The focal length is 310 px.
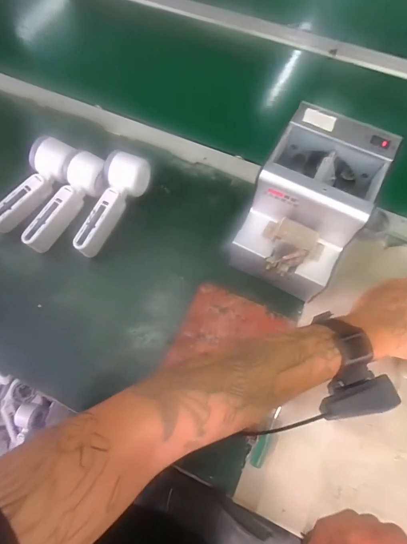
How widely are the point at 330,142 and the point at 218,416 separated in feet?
1.029

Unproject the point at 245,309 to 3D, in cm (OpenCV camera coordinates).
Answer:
(5.3, 4.6, 39.2)

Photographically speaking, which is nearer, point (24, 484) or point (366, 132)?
point (24, 484)

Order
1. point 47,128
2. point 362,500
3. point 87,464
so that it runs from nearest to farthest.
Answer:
point 87,464 < point 362,500 < point 47,128

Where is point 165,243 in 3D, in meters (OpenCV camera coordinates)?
(-0.059, -0.043, 0.482)

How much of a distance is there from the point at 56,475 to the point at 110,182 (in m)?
0.370

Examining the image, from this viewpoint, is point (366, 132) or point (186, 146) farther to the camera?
point (186, 146)

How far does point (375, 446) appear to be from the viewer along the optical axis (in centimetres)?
37.1

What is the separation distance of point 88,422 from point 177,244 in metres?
0.303

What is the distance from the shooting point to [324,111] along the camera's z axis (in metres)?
0.360

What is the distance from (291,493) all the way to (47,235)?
17.81 inches

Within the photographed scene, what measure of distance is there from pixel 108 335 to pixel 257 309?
21.3 centimetres

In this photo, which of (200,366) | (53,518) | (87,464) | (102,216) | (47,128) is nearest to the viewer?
(53,518)

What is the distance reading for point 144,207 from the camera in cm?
47.9

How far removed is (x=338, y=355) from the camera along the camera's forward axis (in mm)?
300

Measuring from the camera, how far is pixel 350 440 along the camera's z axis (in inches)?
14.44

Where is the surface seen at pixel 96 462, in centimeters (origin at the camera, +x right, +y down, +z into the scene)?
(-7.0, 12.5, 20.5)

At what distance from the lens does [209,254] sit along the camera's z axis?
1.592 ft

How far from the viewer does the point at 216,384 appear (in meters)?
0.258

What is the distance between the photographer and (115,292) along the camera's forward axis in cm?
45.4

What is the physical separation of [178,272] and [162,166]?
0.569ft

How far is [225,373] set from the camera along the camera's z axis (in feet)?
0.882
